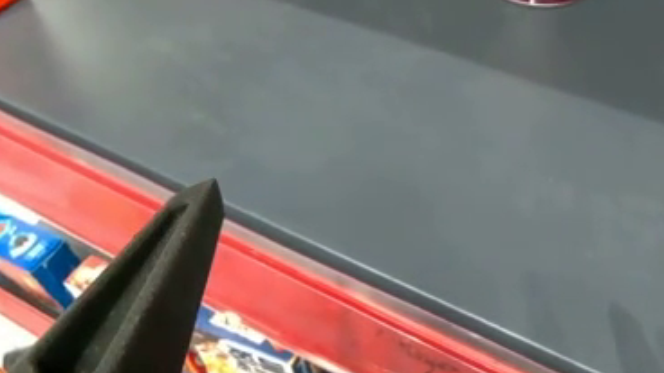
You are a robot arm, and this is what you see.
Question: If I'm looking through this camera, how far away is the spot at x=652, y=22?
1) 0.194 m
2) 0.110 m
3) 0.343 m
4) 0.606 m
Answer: 3

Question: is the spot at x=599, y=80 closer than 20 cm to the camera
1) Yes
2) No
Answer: 2

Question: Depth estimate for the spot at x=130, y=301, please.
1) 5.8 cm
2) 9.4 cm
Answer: 2

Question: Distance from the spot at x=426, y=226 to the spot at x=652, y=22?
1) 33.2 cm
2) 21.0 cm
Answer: 2

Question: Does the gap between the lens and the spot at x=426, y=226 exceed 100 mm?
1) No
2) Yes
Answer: 2

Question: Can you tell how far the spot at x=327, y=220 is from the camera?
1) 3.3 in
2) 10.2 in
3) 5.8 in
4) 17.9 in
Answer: 2

